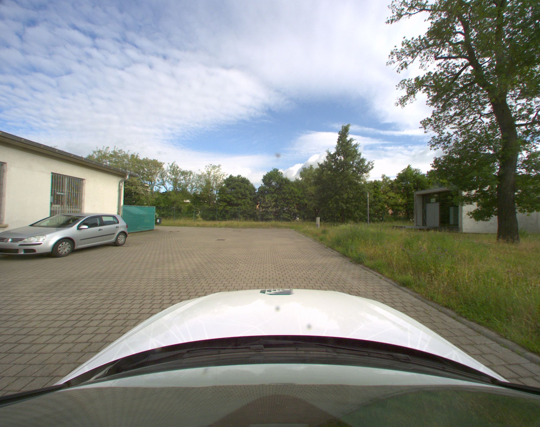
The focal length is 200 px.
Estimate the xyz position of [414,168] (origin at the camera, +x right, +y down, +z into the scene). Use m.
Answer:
(30.56, -9.26, 43.83)

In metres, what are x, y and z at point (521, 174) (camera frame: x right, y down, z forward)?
(12.21, -1.85, 9.94)

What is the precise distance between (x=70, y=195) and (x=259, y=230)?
13831 millimetres

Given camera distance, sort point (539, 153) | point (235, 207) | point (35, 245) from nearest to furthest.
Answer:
point (35, 245)
point (539, 153)
point (235, 207)

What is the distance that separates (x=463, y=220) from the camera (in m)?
18.3

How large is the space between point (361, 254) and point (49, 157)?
44.1ft

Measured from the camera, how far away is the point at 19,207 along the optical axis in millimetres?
7832

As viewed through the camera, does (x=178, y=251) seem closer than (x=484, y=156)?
Yes

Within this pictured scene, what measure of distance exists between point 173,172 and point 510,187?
43.4 metres

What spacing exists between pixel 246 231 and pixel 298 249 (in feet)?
34.0

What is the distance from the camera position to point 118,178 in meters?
13.0

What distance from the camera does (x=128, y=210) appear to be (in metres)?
13.8

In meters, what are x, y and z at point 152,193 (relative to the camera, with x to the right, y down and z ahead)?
(-24.49, -3.75, 40.73)

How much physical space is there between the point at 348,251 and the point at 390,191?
3950 centimetres

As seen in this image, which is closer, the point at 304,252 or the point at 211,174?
the point at 304,252

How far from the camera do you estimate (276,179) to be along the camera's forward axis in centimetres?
4136

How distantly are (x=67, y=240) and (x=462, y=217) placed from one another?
26.8m

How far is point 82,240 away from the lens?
292 inches

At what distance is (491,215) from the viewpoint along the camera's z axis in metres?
11.4

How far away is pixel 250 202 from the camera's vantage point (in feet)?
136

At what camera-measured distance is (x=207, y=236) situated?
47.7ft

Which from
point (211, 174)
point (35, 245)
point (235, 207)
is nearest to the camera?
point (35, 245)

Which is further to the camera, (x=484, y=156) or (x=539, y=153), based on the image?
(x=539, y=153)
